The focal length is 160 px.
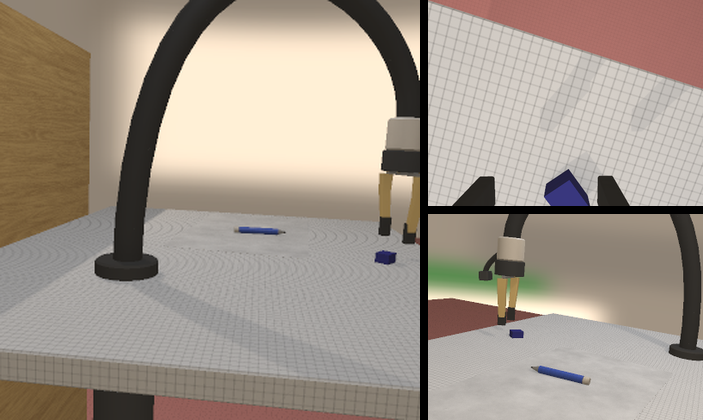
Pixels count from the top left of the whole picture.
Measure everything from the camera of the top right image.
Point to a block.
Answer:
(566, 191)

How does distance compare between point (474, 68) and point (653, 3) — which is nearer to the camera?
point (474, 68)

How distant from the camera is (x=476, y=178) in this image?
5.51 inches

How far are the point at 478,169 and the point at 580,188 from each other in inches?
3.52

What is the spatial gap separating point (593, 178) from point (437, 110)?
0.145m

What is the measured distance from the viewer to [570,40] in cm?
84.9

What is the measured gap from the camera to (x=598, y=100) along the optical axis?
136 mm

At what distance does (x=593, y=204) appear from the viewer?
0.474 ft

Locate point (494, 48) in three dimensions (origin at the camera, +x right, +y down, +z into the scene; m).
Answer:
(-0.058, -0.045, 0.130)

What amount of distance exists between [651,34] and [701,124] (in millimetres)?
878

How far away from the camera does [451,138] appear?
136 millimetres

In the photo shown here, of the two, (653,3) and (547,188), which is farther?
(653,3)

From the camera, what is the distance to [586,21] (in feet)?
2.760

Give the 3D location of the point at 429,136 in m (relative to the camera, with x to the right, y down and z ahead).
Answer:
(-0.115, 0.028, 0.136)

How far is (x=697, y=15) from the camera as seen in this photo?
0.849 meters

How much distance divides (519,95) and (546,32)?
79.8cm

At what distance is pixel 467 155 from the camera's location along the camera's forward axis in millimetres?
138
